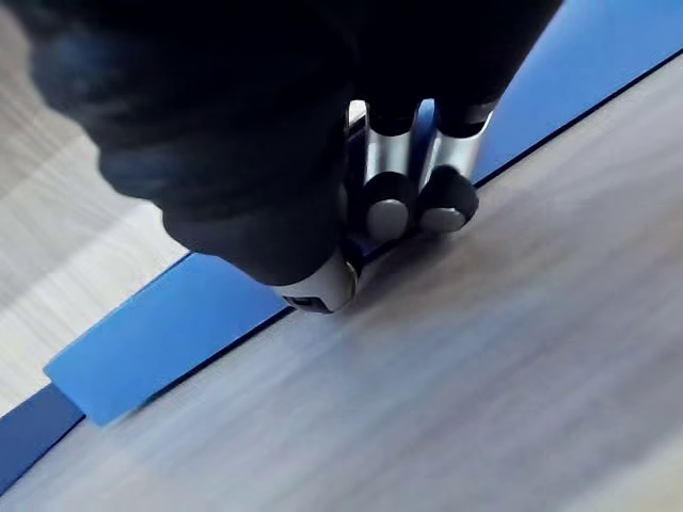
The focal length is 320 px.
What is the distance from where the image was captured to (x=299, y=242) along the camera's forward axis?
79 millimetres

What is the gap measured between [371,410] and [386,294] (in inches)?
1.66

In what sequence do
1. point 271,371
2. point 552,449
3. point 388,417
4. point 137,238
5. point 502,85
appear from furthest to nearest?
point 137,238 > point 271,371 > point 502,85 > point 388,417 > point 552,449

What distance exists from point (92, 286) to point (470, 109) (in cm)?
43.3

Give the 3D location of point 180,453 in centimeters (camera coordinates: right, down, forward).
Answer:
(-4.4, 5.4, 9.3)

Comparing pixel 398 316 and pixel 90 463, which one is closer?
pixel 398 316

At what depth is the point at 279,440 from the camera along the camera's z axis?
77 mm

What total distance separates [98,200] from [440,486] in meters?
0.424

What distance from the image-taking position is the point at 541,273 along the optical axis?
0.072 meters

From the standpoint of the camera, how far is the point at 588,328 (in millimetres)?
54

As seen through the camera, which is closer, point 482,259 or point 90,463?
point 482,259

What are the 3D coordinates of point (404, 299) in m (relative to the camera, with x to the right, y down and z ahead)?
(0.022, 0.009, 0.098)

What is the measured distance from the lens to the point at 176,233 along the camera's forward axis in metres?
0.075

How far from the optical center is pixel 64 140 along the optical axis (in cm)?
33.2

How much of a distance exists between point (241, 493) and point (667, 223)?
101mm

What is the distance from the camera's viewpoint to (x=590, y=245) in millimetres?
69

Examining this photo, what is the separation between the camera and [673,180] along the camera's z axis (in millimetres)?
70

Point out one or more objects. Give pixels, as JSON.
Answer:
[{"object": "blue folder", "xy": [160, 330]}]
